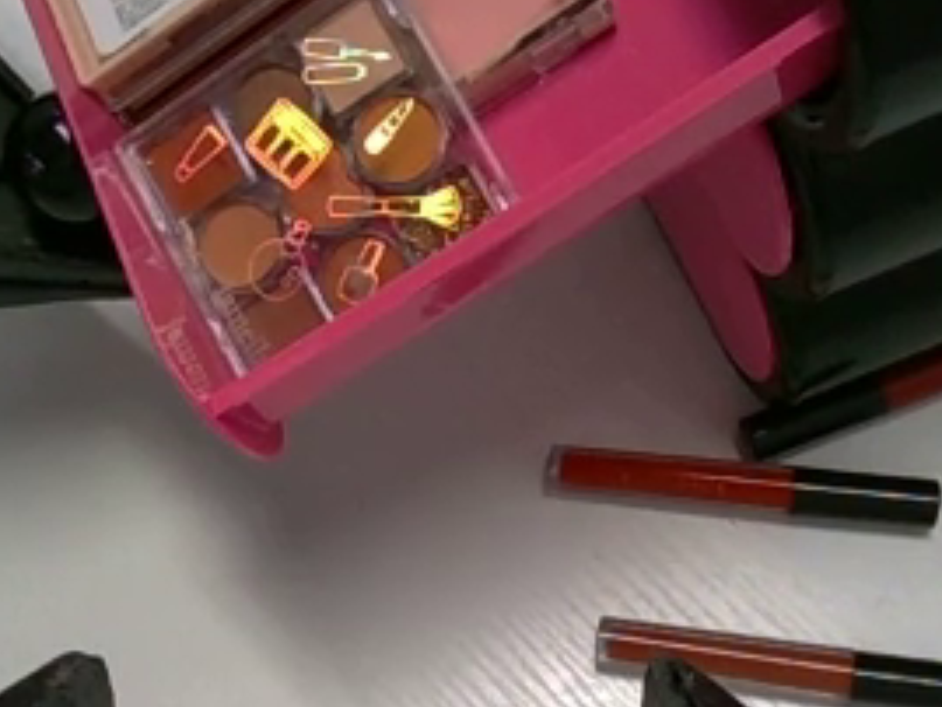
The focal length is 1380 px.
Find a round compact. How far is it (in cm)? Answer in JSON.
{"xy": [397, 131], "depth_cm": 28.2}
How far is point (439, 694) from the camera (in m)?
0.371
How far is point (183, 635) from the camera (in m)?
0.386
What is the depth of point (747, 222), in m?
0.313
